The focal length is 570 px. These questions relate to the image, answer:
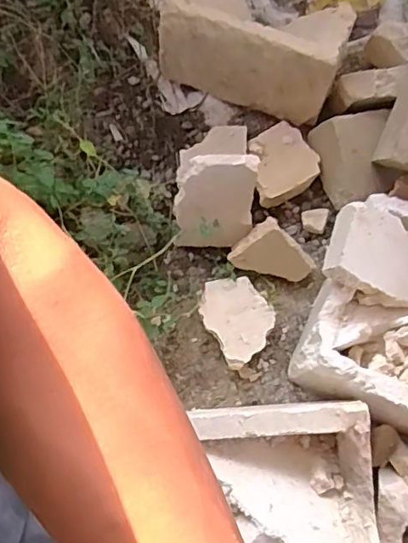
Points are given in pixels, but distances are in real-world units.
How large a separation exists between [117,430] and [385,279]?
0.386 meters

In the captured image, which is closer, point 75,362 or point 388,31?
point 75,362

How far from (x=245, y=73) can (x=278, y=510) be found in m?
0.460

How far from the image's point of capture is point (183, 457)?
198 millimetres

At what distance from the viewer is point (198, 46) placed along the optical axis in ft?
2.154

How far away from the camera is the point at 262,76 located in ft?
2.127

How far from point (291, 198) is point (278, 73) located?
13.6cm

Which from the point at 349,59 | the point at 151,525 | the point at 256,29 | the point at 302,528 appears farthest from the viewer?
the point at 349,59

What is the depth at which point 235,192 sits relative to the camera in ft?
1.938

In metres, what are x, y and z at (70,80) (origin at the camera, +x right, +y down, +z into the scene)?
(-0.158, -0.225, 0.698)

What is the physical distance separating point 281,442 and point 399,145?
302 millimetres

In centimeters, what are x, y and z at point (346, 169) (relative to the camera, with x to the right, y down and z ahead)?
(15.9, -11.3, 64.7)

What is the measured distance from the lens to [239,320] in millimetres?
587

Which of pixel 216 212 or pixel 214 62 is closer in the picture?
pixel 216 212

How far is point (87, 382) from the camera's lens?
194 mm

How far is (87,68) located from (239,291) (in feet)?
1.078

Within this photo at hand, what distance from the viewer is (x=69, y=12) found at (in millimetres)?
703

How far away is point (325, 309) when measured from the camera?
1.749 feet

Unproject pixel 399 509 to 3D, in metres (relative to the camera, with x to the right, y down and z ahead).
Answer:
(0.176, 0.213, 0.497)

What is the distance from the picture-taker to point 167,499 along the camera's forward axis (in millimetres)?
188

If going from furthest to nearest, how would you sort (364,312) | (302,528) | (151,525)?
1. (364,312)
2. (302,528)
3. (151,525)

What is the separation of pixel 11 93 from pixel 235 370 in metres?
0.423

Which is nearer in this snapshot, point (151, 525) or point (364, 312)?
point (151, 525)
